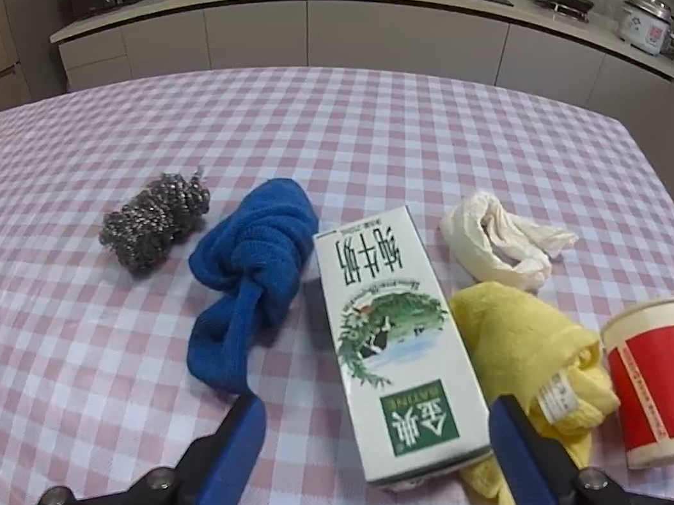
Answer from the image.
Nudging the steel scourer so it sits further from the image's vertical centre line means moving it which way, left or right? Left.
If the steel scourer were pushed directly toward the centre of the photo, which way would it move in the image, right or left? Right.
